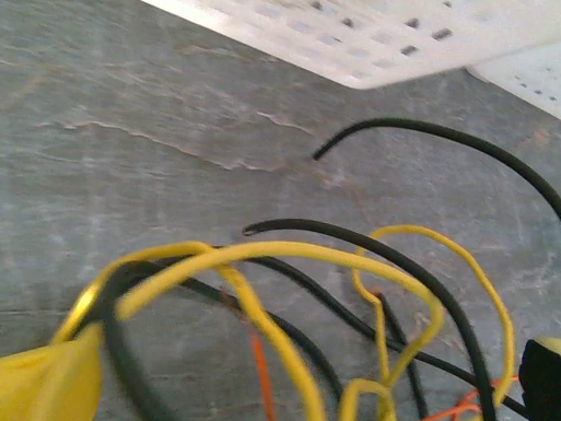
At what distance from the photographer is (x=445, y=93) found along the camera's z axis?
21.2cm

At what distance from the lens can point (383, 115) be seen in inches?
7.39

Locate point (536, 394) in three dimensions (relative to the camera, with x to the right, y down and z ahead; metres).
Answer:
(0.053, 0.038, 0.086)

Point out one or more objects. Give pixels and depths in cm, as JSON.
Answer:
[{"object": "grey stone-patterned tabletop", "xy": [88, 145], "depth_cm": 12.8}]

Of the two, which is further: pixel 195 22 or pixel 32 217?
pixel 195 22

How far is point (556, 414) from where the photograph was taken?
79 mm

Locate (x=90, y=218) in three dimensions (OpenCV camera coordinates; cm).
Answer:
(-5.4, 0.2, 12.4)

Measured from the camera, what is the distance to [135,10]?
0.470 ft

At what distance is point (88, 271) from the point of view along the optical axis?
0.396ft

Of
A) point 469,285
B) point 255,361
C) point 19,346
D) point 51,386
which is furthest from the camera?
point 469,285

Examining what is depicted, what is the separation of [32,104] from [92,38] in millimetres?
29

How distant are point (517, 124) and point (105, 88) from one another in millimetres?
216

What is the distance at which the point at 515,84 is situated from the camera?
0.704ft

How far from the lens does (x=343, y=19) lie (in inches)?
4.48

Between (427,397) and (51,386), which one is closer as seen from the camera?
(51,386)

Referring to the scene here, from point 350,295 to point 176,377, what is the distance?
0.220ft

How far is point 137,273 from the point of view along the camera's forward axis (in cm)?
12.3

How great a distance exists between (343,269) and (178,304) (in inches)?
2.45
